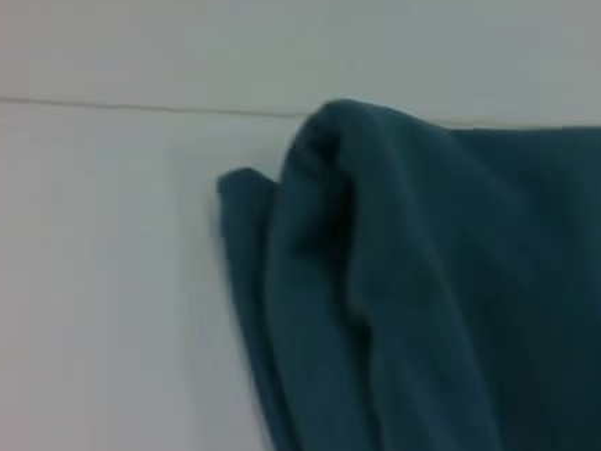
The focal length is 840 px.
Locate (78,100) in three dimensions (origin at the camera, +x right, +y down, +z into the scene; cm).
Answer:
(-7.7, -4.3, 29.3)

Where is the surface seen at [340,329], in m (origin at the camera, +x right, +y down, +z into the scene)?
(0.011, 0.030, 0.242)

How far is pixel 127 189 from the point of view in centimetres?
27.1

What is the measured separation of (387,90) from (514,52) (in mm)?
77

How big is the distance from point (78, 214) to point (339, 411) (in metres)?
0.10

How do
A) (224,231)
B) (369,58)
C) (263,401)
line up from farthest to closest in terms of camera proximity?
(369,58) → (224,231) → (263,401)

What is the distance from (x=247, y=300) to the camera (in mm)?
245

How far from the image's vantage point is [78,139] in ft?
0.92

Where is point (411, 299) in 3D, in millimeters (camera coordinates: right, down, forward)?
(32, 21, 243)

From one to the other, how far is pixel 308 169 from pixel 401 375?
69mm

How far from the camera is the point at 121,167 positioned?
27.7 cm

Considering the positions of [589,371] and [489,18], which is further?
[489,18]

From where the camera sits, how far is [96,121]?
289 millimetres

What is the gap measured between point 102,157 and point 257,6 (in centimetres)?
11.7

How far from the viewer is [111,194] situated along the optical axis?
10.54 inches

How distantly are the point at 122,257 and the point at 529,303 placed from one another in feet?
0.41

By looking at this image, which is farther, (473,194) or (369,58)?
(369,58)

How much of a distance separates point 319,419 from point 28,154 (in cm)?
12.8

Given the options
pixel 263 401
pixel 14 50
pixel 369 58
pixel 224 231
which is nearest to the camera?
pixel 263 401

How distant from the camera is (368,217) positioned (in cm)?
24.9

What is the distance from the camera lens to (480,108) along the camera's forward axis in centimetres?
34.2

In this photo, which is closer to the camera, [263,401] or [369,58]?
[263,401]

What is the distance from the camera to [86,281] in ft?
0.80
